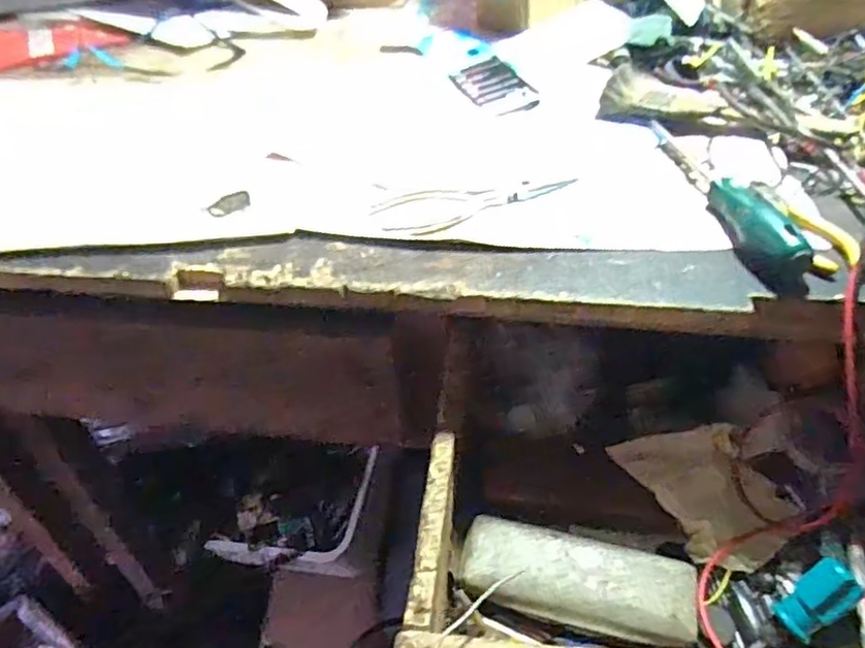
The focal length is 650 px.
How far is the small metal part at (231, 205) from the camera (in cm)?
49.3
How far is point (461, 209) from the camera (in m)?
0.47
